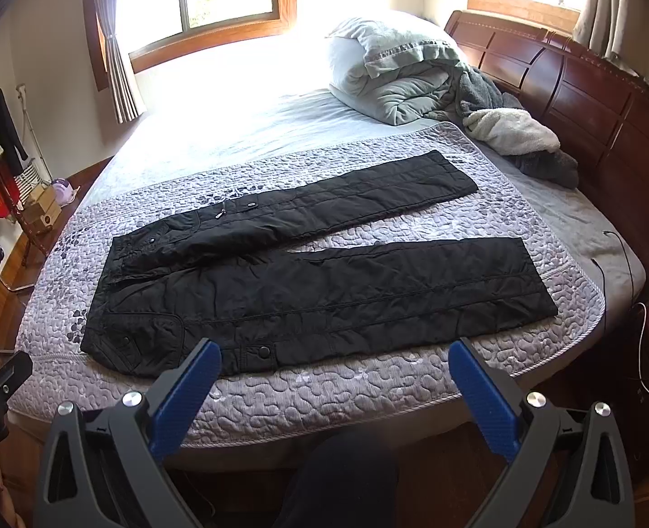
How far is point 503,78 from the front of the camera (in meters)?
0.96

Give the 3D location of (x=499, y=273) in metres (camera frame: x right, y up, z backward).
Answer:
(0.341, -0.018, -0.469)

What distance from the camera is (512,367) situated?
14.79 inches

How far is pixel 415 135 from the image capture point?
0.86 m

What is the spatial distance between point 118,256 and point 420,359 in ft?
2.25

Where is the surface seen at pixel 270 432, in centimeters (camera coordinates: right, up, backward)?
(-8.0, -24.3, -34.7)

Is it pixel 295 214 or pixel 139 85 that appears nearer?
pixel 295 214

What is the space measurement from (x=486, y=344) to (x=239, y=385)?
1.331 feet

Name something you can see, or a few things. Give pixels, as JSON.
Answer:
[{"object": "dark wooden headboard", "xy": [605, 117]}]

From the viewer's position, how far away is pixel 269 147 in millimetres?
911

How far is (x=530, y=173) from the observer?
2.360ft

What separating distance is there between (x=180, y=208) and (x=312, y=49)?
1.79 metres

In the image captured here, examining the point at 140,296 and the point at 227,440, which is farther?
the point at 140,296

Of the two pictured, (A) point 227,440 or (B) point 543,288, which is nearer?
(A) point 227,440

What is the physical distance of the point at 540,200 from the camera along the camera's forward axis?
63.9 centimetres

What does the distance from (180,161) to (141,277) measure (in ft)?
2.04

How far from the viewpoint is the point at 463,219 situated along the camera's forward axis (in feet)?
1.91

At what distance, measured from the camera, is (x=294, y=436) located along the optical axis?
34.9 centimetres
